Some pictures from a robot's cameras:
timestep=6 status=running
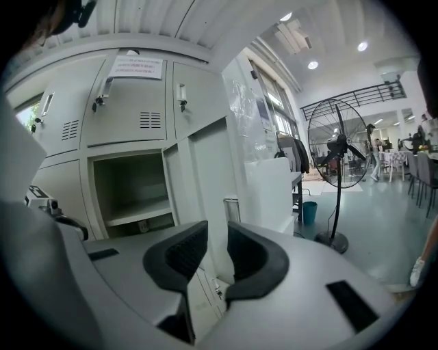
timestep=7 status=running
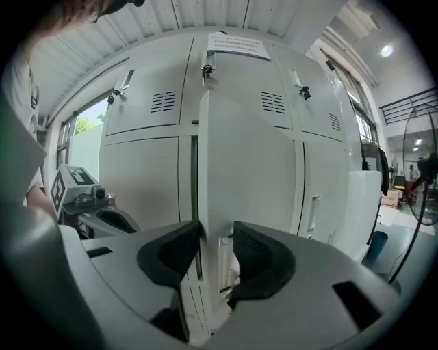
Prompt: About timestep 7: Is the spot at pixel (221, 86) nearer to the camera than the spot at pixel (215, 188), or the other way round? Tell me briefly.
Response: That would be the spot at pixel (215, 188).

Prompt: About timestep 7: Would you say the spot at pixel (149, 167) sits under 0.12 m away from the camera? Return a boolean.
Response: false

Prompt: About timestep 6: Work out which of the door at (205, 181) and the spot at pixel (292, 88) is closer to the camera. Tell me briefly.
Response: The door at (205, 181) is the nearer one.

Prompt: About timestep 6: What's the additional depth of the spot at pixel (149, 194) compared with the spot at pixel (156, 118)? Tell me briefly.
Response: Around 0.300 m, I think.

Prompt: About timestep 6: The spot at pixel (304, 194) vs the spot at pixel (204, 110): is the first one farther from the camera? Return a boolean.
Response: true

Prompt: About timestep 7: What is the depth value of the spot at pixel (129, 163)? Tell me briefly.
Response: About 0.223 m from the camera.

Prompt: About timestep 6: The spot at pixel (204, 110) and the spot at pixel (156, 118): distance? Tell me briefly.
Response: They're about 0.205 m apart.

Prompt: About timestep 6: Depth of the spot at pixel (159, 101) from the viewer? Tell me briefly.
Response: Close to 0.300 m.

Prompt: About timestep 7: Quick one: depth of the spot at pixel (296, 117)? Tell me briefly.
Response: 0.230 m, roughly.

